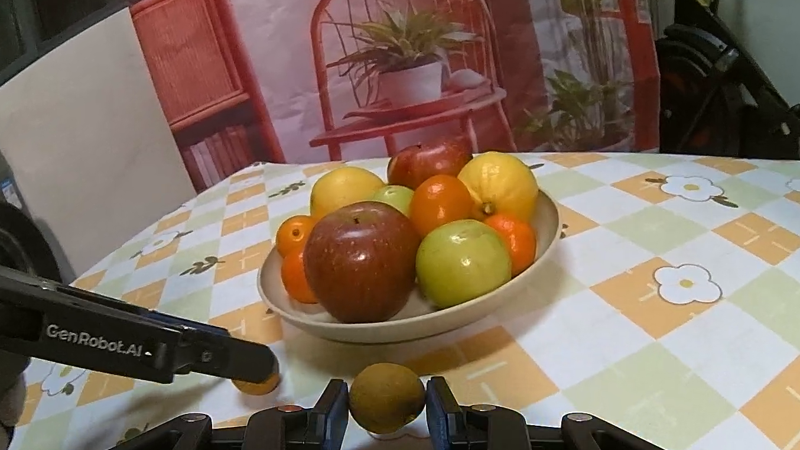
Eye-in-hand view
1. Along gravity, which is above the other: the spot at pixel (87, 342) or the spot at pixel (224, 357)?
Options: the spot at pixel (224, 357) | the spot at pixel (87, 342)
the spot at pixel (87, 342)
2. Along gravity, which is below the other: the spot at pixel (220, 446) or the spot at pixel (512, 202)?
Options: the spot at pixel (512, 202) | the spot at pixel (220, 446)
the spot at pixel (512, 202)
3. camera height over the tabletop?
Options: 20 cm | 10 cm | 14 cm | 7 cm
14 cm
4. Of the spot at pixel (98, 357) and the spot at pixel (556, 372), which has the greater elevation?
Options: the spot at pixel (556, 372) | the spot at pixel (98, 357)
the spot at pixel (98, 357)
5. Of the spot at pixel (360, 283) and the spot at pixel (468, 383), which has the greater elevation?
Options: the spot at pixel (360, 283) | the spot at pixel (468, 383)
the spot at pixel (360, 283)
